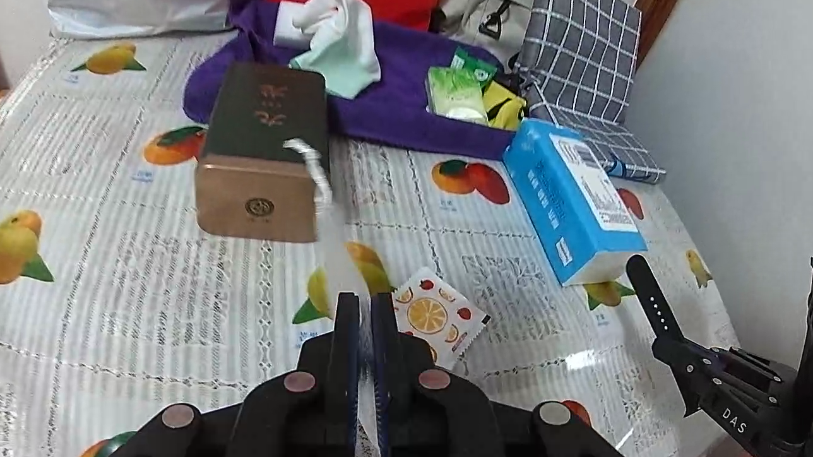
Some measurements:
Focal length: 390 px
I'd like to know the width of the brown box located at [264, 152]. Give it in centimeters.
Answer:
7.5 centimeters.
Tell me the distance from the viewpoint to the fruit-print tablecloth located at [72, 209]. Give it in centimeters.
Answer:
22.0 centimeters.
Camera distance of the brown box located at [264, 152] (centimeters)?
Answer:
21.9 centimeters.
